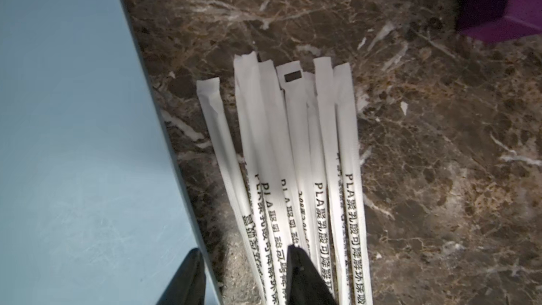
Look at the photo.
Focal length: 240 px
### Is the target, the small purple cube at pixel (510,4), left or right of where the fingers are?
right

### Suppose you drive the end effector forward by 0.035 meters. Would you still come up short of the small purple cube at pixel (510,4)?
yes

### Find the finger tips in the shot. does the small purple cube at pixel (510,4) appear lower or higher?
higher

